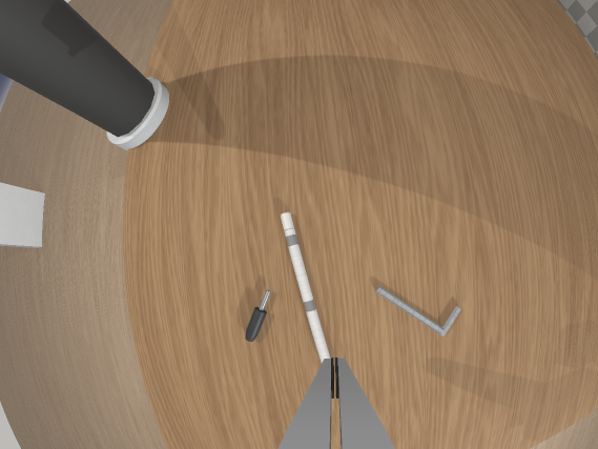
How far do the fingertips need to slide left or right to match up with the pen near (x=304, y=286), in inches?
Estimate: 1 in left.
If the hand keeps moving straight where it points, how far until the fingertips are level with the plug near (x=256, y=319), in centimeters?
The plug near (x=256, y=319): 8 cm.
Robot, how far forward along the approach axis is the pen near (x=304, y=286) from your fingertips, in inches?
Estimated 3 in.
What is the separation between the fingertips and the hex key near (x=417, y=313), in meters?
My estimate: 0.11 m.
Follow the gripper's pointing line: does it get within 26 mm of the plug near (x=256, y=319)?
nope
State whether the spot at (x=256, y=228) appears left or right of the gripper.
Confirmed: left.
